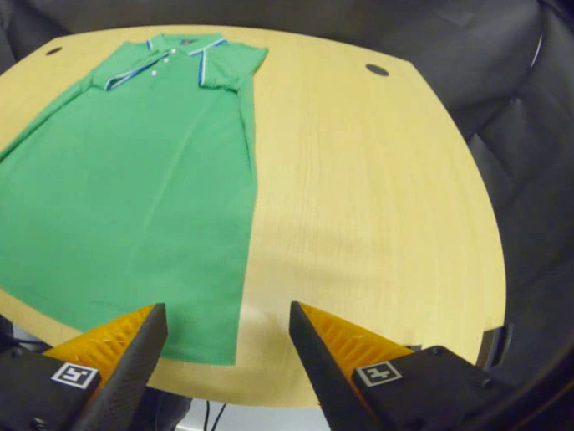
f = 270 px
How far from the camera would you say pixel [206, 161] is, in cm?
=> approximately 27.5 centimeters
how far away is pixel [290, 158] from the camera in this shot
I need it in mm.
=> approximately 298 millimeters
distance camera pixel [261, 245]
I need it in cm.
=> approximately 23.8 centimeters
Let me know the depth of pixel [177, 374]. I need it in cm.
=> approximately 16.5 centimeters
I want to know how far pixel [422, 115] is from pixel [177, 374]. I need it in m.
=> approximately 0.534 meters
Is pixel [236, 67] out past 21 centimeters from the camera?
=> yes
